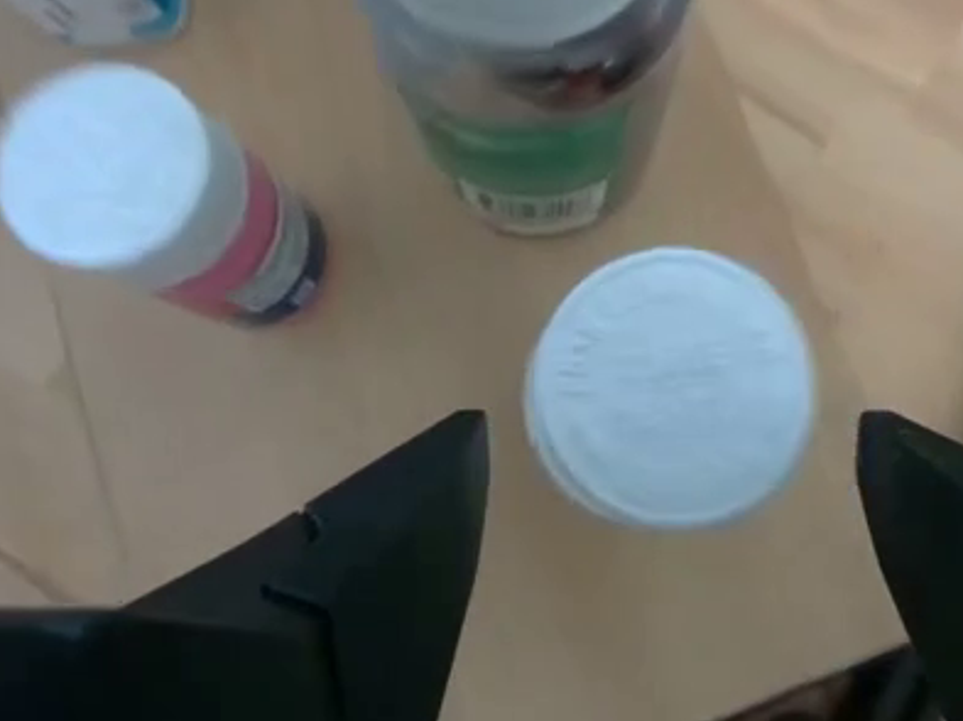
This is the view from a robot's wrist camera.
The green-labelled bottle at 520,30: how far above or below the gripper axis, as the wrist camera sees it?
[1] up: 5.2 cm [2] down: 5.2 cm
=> 1
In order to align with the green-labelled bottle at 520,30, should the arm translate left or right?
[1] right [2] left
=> 2
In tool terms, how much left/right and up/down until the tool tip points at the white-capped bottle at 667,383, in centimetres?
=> Left: 0.1 cm, then up: 0.4 cm.
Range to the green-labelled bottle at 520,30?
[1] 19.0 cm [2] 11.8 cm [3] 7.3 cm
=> 2
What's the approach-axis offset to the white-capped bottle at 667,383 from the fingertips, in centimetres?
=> 0.9 cm.
